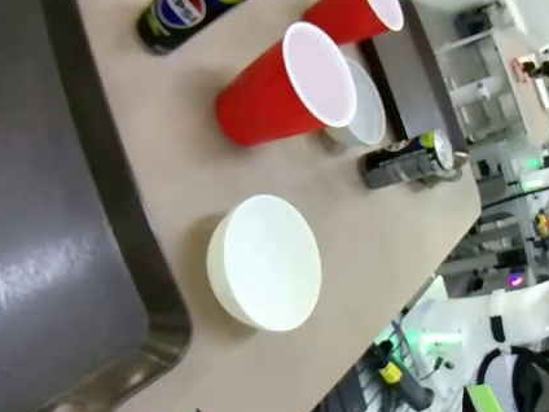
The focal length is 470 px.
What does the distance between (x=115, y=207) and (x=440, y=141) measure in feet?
1.316

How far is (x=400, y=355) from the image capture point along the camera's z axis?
2.716 ft

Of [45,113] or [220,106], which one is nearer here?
[45,113]

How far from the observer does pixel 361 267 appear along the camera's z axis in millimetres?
557

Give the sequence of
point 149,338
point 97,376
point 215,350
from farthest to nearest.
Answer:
point 215,350, point 149,338, point 97,376

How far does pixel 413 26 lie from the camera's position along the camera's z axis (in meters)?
0.891

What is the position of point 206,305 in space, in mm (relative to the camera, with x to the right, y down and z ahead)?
(-56, 80, 376)

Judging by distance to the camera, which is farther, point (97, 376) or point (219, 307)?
point (219, 307)

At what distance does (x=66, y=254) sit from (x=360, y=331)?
0.352 m

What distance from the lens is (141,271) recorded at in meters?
0.327

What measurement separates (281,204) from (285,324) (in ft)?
0.333

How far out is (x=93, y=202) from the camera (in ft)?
1.051

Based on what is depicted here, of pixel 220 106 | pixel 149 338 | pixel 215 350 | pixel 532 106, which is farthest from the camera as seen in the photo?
pixel 532 106

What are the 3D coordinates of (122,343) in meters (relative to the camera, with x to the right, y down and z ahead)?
(-0.108, 0.095, 0.309)

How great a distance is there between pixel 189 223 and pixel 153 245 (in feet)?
0.212

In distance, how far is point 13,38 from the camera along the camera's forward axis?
0.293 metres

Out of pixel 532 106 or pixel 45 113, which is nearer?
pixel 45 113

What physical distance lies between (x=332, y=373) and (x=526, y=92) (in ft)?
7.118

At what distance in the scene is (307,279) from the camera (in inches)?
15.85

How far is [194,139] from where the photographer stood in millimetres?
410

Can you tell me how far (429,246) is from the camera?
28.26 inches

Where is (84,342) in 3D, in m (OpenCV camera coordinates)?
(-0.128, 0.089, 0.288)

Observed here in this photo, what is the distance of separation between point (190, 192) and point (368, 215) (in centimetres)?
27.9
